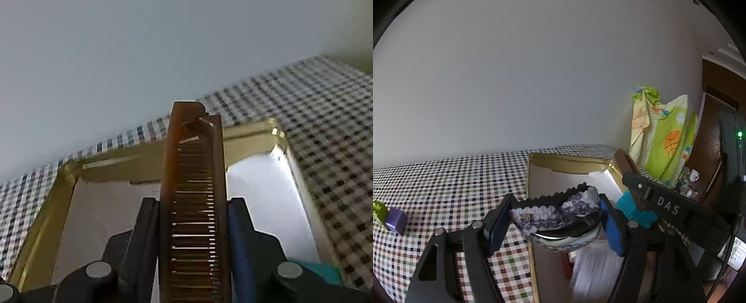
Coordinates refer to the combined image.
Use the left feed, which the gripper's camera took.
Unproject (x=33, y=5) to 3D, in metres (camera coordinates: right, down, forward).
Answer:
(-0.176, -0.162, 0.315)

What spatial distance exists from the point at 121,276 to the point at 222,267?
0.127 ft

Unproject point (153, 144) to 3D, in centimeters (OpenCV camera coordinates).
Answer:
(-2.8, -0.6, 27.5)

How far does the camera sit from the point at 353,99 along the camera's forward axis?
333 millimetres

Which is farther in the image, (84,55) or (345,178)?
(84,55)

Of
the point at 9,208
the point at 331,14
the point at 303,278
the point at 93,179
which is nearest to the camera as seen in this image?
the point at 303,278

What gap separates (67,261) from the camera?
232 millimetres

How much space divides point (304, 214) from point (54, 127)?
0.313m

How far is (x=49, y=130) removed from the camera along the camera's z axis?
0.388m

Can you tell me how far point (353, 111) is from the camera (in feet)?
1.030

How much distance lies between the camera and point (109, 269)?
0.081 metres

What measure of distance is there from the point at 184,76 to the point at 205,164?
11.81 inches

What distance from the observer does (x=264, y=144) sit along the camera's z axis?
0.269 metres

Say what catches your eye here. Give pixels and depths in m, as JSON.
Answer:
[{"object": "gold tray", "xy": [39, 231], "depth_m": 0.225}, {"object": "comb", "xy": [195, 225], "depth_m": 0.114}]

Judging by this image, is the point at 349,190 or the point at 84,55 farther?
the point at 84,55

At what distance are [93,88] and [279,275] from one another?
13.87 inches

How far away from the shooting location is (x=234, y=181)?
272mm

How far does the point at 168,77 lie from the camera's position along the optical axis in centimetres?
40.5
